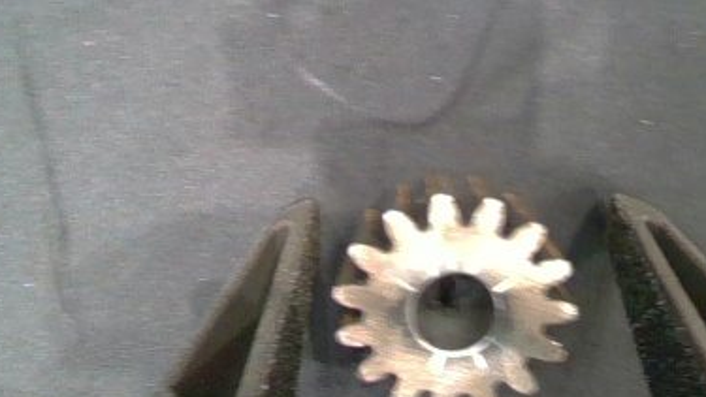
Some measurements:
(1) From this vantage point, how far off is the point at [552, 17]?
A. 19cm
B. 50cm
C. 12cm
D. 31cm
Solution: C
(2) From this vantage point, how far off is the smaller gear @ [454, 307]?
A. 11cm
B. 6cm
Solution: A
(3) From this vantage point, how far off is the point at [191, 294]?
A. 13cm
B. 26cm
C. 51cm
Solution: A
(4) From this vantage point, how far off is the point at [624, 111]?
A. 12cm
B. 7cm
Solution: A
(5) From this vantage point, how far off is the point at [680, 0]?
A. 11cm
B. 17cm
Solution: A
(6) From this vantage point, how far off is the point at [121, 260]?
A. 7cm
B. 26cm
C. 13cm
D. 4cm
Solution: C
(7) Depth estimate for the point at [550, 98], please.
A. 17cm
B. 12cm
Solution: B
